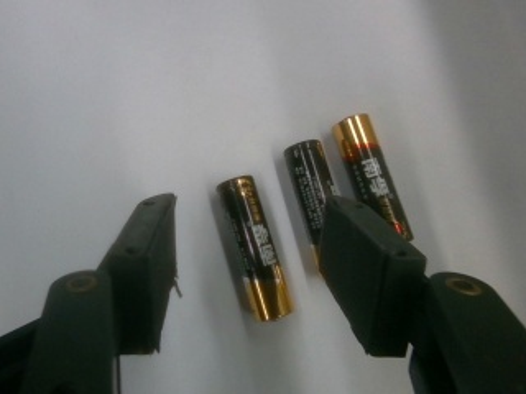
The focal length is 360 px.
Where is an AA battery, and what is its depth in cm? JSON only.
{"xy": [258, 263], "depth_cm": 12.0}
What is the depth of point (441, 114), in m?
0.14
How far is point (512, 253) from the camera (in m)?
0.14
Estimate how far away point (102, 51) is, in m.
0.14
